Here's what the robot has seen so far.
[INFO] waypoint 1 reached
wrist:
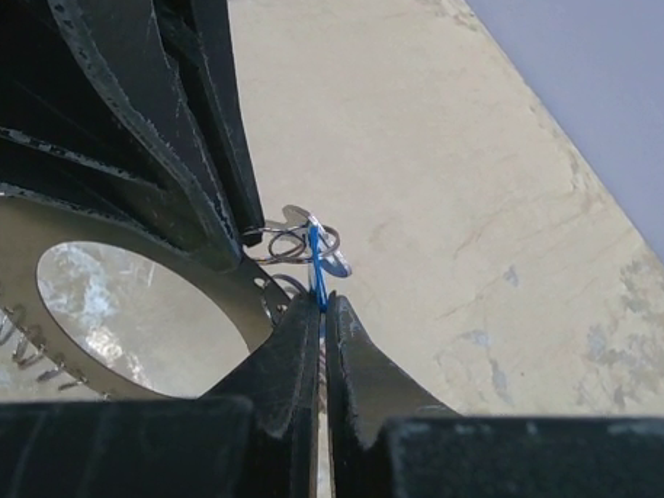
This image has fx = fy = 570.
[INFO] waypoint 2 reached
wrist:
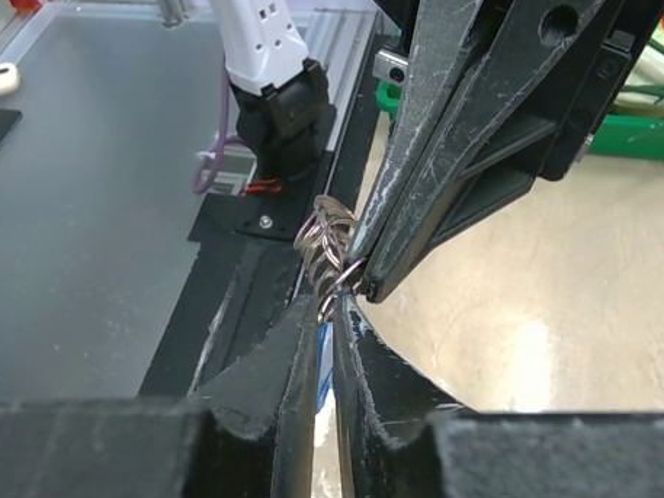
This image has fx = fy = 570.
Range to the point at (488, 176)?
around 175mm
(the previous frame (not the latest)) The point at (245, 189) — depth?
around 140mm
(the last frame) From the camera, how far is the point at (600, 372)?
around 488mm
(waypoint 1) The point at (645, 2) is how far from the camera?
around 478mm
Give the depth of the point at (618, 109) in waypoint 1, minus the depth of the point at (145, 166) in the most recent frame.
-129mm
